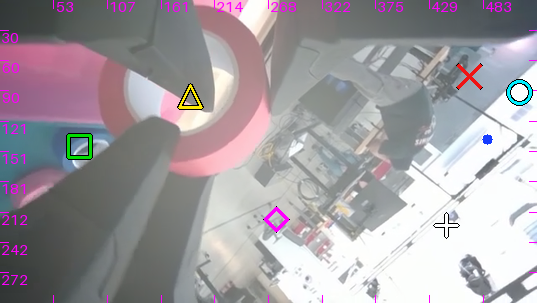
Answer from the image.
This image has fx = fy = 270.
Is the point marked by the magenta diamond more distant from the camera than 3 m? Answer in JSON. {"estimate": true}
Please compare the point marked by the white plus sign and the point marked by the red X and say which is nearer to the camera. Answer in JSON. {"estimate": "point marked by the red X"}
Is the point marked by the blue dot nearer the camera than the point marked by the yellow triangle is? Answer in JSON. {"estimate": false}
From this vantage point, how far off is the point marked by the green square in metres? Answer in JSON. {"estimate_m": 0.29}
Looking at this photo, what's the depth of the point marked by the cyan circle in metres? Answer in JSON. {"estimate_m": 3.07}
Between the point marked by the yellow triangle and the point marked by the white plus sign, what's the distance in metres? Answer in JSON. {"estimate_m": 4.47}
